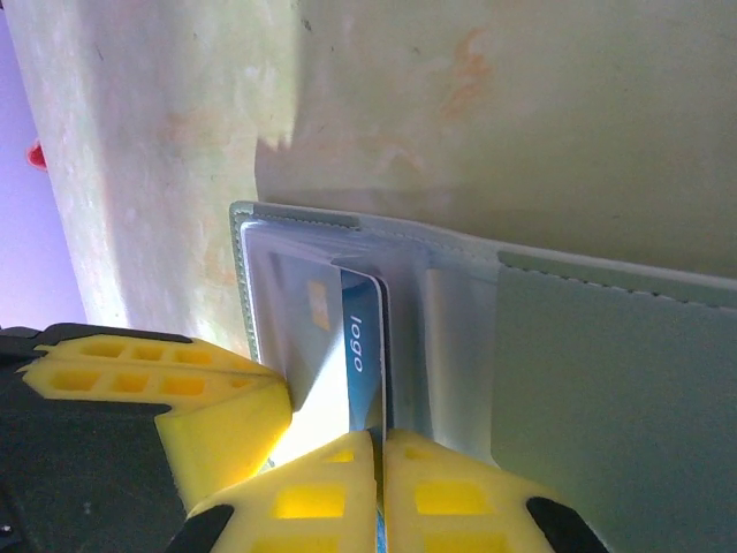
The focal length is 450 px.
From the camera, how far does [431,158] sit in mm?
89

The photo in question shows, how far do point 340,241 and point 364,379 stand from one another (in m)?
0.034

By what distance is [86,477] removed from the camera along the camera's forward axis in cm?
9.5

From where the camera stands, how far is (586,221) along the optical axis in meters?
0.069

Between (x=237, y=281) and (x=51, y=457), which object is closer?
(x=51, y=457)

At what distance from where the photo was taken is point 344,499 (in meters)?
0.067

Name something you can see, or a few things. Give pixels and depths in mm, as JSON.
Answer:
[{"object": "holder", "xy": [600, 380], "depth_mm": 74}]

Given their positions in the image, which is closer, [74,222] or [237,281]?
[237,281]

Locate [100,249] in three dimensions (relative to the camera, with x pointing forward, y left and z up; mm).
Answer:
(360, 220, 23)

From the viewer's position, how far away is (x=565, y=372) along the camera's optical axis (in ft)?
0.256

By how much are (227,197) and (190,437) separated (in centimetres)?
9.0

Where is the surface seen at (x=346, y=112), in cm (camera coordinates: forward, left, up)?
(10.4, 0.6, 3.8)

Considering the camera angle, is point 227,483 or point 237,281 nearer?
point 227,483

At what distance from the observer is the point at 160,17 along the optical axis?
16.9 centimetres

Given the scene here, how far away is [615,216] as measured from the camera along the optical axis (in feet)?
0.217

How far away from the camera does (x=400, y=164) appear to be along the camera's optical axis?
9.5 cm

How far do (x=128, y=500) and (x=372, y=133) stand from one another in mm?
98

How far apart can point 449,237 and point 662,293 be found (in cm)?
3.8
